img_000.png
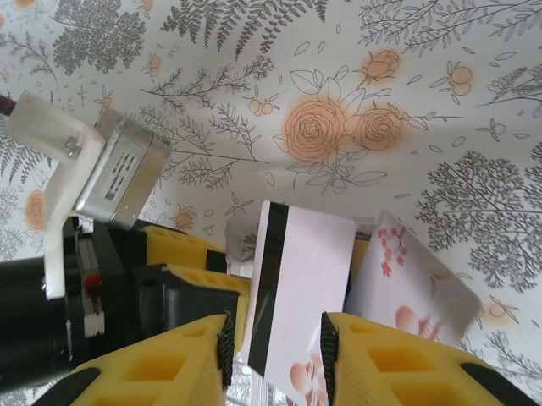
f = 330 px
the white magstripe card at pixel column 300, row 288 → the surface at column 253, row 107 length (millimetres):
141
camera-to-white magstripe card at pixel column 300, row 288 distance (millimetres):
149
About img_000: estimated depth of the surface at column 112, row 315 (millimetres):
137
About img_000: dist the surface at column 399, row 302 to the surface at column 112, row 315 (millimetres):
115
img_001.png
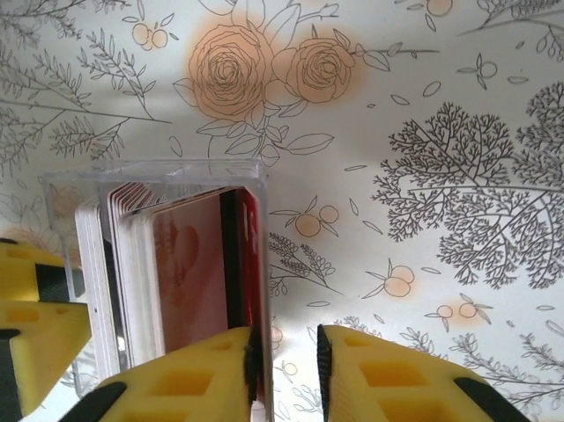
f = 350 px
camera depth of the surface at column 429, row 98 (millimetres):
134
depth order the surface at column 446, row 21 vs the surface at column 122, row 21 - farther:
surface at column 122, row 21
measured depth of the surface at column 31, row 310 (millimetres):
134
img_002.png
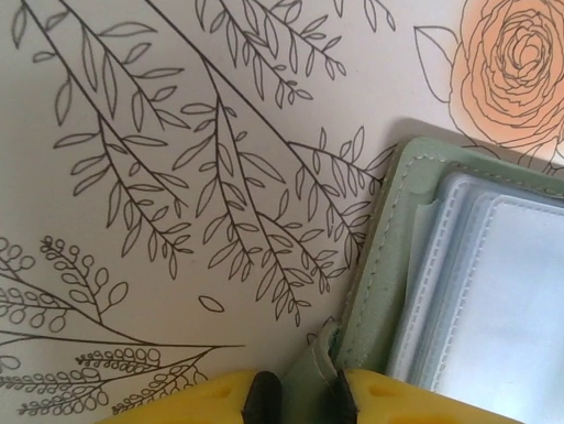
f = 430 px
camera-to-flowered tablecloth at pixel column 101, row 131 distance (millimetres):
71
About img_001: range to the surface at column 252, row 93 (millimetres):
153
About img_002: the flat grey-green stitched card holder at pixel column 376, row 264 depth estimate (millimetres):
91
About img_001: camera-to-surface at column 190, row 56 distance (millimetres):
157
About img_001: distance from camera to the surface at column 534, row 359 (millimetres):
143
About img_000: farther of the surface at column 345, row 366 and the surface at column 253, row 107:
surface at column 253, row 107
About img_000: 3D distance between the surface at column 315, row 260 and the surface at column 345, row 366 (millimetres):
78
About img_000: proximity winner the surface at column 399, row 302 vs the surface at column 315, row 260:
surface at column 399, row 302
